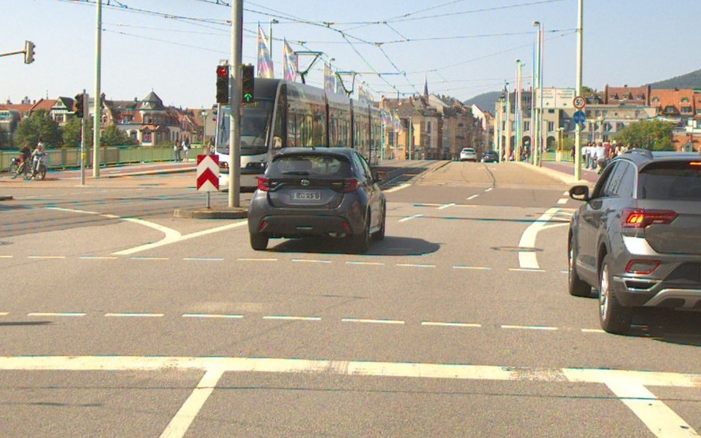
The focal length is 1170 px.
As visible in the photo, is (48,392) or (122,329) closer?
(48,392)

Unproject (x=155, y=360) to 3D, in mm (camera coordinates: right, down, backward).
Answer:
(-1382, 952, -8408)

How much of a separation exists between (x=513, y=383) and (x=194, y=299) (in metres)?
4.79

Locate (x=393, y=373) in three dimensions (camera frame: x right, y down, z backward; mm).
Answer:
(292, 1008, -8087)

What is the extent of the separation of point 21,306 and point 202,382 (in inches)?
169

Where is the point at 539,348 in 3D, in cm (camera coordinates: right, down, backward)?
(147, 96, -913)

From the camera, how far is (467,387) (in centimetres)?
761

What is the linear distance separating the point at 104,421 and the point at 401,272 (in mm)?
8077

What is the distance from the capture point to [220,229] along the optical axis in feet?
71.7

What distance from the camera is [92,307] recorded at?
36.3 feet

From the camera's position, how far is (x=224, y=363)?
8330 millimetres

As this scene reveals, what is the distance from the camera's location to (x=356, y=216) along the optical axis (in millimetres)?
16243

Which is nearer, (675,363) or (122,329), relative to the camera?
(675,363)

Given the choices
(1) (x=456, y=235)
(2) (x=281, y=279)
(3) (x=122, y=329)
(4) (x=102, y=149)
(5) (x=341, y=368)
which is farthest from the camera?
(4) (x=102, y=149)

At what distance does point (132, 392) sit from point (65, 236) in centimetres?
1298

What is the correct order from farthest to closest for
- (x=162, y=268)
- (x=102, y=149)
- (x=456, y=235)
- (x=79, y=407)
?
(x=102, y=149), (x=456, y=235), (x=162, y=268), (x=79, y=407)

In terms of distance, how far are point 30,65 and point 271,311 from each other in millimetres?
40456

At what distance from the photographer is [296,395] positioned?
7.38m

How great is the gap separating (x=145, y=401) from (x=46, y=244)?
11.6 m

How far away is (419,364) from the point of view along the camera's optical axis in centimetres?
841

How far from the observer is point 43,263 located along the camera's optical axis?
49.7ft

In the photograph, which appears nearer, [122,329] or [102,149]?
[122,329]

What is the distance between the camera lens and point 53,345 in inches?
356
